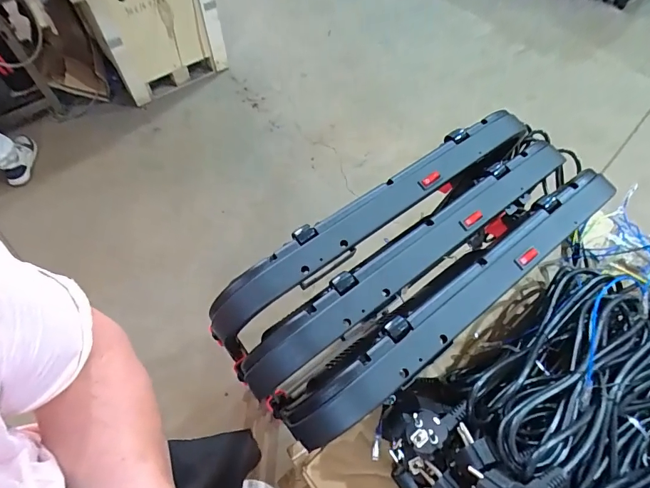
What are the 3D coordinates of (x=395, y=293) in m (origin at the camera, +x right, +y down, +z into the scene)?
(0.069, 0.049, 0.403)

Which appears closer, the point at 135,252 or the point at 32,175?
the point at 135,252

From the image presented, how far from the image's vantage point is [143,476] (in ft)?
1.190

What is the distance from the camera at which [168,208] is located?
1766 mm

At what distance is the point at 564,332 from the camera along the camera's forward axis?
17.17 inches

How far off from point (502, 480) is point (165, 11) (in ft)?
7.391

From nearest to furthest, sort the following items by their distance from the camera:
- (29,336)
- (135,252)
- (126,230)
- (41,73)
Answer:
(29,336)
(135,252)
(126,230)
(41,73)

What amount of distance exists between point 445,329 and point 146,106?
211.0 cm

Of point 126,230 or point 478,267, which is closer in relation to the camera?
point 478,267

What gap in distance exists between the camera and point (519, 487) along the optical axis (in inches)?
12.29

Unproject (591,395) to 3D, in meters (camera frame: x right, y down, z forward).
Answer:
(0.240, 0.136, 0.367)

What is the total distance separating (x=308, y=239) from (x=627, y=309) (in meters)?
0.342

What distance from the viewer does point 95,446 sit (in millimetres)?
353

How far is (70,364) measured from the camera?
0.312 meters

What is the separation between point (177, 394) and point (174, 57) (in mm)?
1627

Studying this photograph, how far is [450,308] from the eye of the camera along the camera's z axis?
396 millimetres

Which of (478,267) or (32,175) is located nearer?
(478,267)

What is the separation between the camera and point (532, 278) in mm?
549

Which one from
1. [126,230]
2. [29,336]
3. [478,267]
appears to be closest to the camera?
[29,336]

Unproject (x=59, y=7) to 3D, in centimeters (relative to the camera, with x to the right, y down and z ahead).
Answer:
(-138.9, -123.6, 214.1)

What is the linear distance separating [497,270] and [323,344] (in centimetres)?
19.2

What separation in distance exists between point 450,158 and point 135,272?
1.377 metres

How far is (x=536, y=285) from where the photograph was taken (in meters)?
0.545
